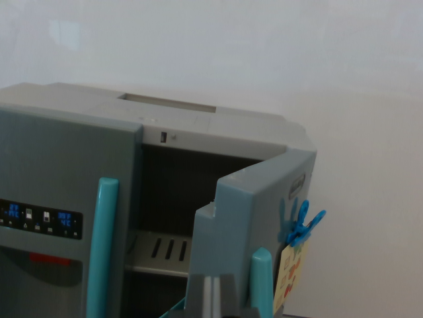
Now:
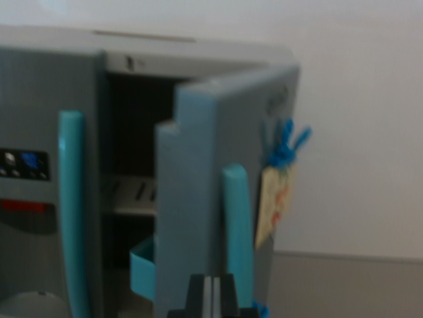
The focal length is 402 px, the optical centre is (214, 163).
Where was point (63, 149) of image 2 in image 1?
[98, 212]
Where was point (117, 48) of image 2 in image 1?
[154, 124]
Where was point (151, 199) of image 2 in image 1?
[166, 258]
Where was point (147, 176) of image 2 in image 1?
[163, 233]
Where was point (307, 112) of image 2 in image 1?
[316, 180]
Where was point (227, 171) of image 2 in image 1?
[255, 256]
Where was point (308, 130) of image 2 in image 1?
[322, 212]
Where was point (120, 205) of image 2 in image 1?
[138, 262]
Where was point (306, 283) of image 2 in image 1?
out of view
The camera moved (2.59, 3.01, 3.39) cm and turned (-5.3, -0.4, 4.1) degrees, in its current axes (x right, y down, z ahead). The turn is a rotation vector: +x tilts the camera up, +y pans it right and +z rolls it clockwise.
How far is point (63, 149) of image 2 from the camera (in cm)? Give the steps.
In image 1: (98, 212)
Lens distortion: small
Corrected for the turn = (98, 212) rotated by (5.3, 0.4, -4.1) degrees = (104, 183)
Shift in x = 104 - 63 = 41 px
Pixels from centre = 104 - 214 = -110 px
Depth = (focal length * move right - pixels from centre * move ahead) / shift = (402 * 2.59 - (-110) * 3.39) / 41 = (1041.18 - (-372.9)) / 41 = 1414.08 / 41 = 34.5 cm
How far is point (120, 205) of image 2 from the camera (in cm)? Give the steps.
In image 1: (138, 262)
Lens distortion: small
Corrected for the turn = (138, 262) rotated by (5.3, 0.4, -4.1) degrees = (148, 228)
Shift in x = 148 - 120 = 28 px
Pixels from centre = 148 - 214 = -66 px
Depth = (focal length * move right - pixels from centre * move ahead) / shift = (402 * 2.59 - (-66) * 3.39) / 28 = (1041.18 - (-223.74)) / 28 = 1264.92 / 28 = 45.2 cm
